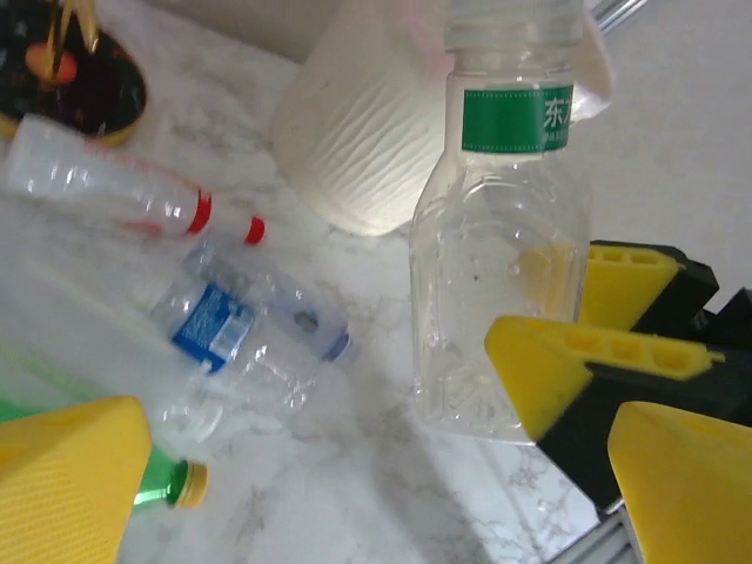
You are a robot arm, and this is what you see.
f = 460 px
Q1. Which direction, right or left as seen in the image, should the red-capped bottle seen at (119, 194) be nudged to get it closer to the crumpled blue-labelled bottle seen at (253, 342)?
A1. right

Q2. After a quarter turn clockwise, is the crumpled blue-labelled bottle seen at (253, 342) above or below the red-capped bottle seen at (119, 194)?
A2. below

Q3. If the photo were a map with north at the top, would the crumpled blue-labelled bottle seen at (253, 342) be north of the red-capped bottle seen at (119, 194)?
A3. no

